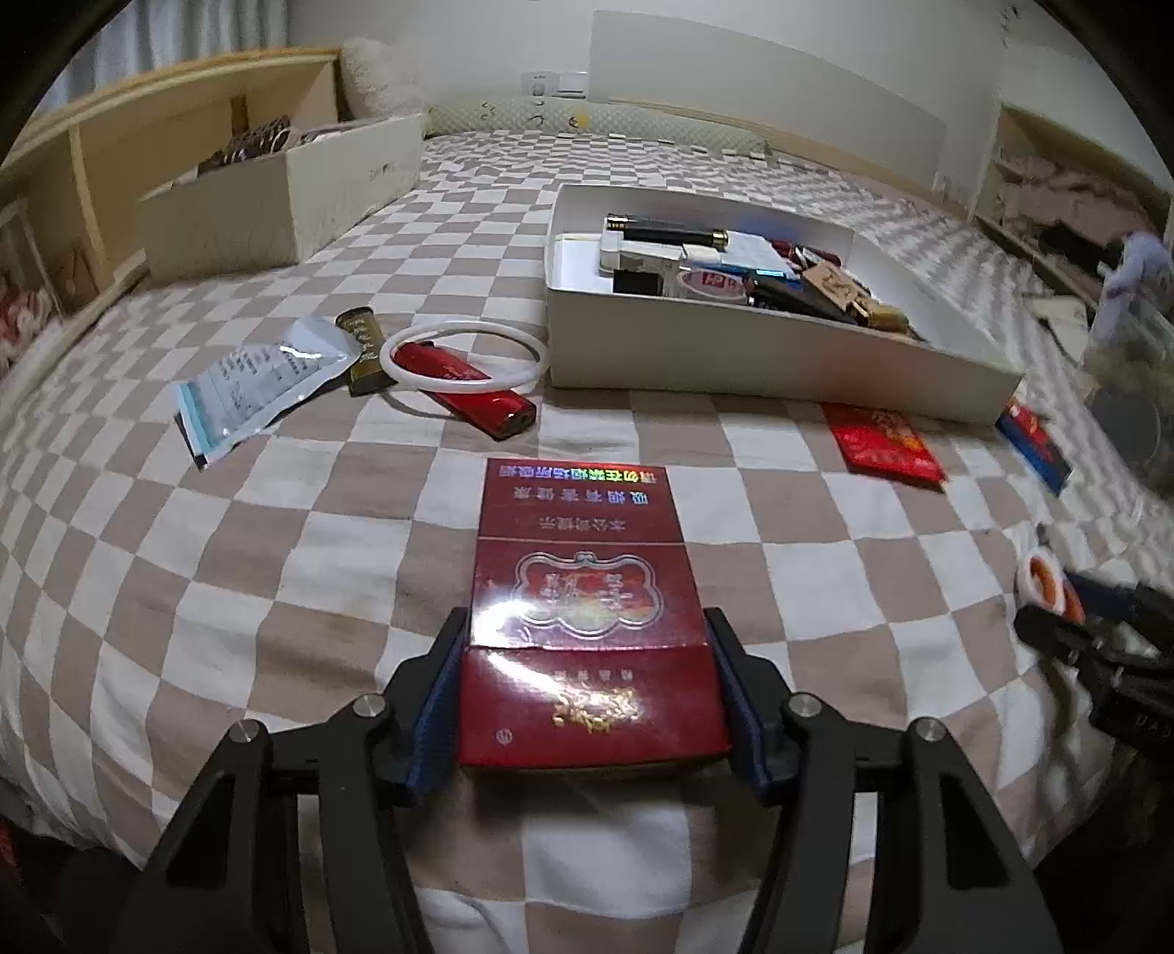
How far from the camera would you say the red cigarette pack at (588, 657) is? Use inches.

3.7

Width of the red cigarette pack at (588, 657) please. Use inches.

2.1

